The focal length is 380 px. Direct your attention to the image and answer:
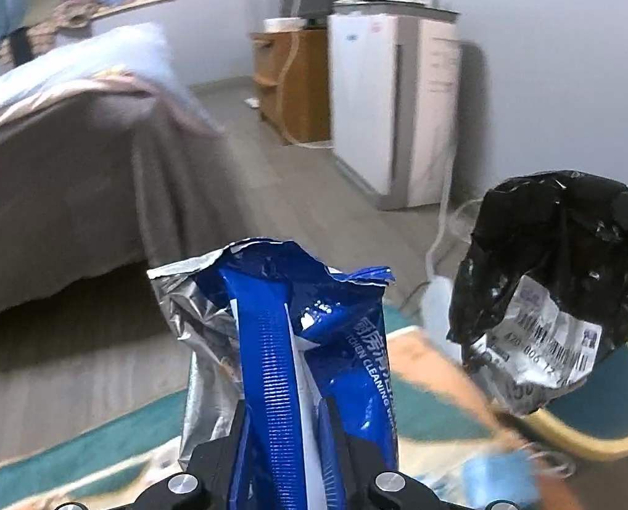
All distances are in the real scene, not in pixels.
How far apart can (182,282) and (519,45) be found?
3.226 ft

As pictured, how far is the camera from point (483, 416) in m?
0.307

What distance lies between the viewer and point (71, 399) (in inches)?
22.65

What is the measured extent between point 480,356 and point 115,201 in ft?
2.000

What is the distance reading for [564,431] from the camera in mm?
252

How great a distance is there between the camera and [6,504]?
0.697 ft

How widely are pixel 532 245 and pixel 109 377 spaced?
714 mm

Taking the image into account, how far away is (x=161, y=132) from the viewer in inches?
22.84

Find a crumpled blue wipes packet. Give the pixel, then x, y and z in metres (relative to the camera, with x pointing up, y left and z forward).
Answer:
(289, 380), at (-0.037, 0.007, 0.109)

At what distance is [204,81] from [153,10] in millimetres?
780

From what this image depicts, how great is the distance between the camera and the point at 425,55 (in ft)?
2.802

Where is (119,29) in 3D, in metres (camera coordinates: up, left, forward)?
(1.199, 0.936, 1.505)

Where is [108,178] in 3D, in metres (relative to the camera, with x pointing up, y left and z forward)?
(0.142, 0.343, 0.572)

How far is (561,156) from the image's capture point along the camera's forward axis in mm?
728

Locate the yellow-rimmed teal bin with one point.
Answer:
(603, 404)

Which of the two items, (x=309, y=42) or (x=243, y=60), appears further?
(x=243, y=60)

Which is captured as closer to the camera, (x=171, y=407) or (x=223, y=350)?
(x=223, y=350)

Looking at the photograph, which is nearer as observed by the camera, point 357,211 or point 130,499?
point 130,499

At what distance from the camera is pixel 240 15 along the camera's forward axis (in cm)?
262.7
